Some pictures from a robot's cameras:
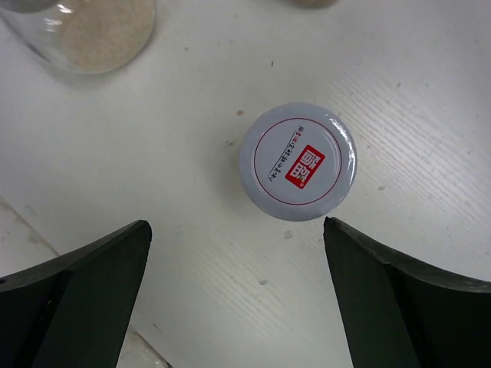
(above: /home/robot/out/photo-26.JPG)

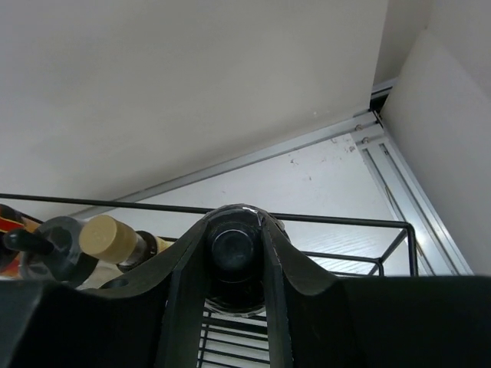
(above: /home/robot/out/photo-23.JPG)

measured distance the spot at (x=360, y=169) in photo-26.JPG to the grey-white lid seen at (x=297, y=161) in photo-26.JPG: 4.3 in.
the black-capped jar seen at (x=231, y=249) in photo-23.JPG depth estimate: 5.5 in.
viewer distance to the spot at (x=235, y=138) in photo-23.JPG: 21.1 in.
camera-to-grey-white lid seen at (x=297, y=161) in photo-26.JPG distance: 6.1 in.
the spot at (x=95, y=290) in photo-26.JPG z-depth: 3.8 in.
